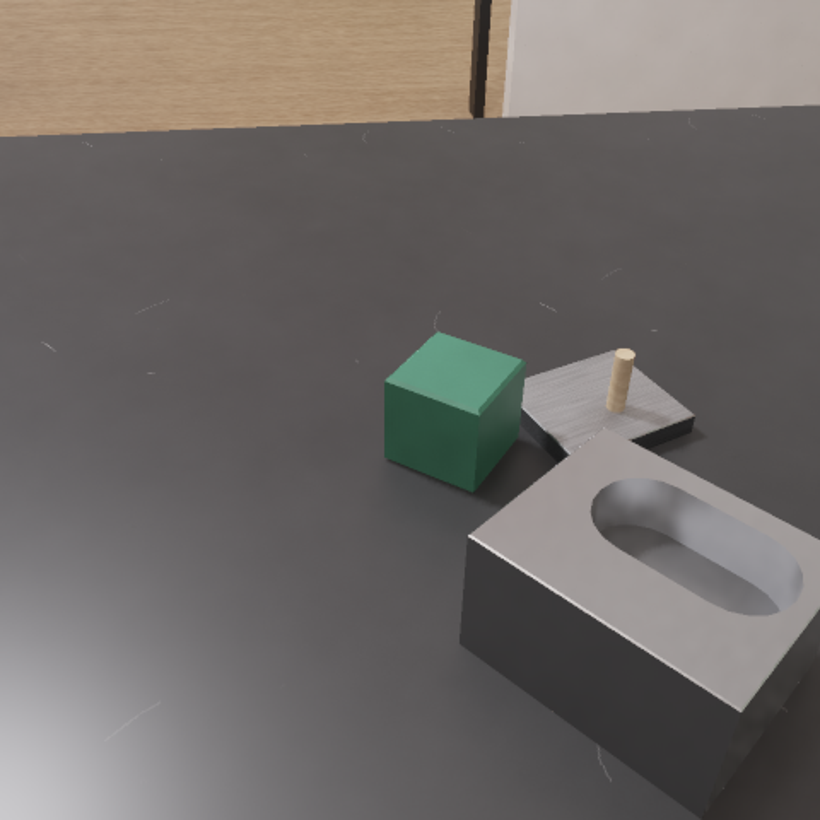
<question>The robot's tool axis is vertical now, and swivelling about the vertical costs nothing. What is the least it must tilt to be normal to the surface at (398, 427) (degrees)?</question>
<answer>90 degrees.</answer>
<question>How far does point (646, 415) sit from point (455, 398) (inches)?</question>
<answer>4 inches.</answer>
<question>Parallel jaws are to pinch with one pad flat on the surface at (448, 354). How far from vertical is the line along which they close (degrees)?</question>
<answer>0 degrees.</answer>
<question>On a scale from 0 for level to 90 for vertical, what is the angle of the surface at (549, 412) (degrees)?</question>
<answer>0 degrees.</answer>
